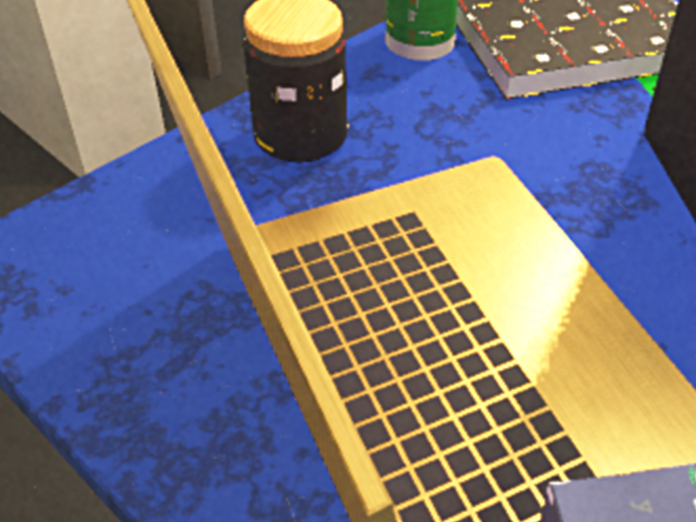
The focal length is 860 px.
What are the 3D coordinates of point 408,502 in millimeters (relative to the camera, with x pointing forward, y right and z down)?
(482, 34, 132)

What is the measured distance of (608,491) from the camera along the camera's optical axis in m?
0.269

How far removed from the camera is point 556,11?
0.812m

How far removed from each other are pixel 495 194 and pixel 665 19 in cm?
31.1

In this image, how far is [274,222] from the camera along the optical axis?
25.00 inches

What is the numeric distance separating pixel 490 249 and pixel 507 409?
0.135m

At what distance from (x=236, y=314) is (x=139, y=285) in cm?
7.3

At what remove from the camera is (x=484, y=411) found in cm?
51.9

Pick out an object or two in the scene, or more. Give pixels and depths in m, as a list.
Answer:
- laptop (448, 377): 0.536 m
- jar (297, 76): 0.631 m
- book (568, 32): 0.786 m

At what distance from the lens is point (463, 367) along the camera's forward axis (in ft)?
1.774

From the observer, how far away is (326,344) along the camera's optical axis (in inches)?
21.90

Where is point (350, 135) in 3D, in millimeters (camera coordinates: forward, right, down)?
(722, 2, -106)

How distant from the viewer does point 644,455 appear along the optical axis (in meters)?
0.495

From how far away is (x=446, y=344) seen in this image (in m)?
0.553
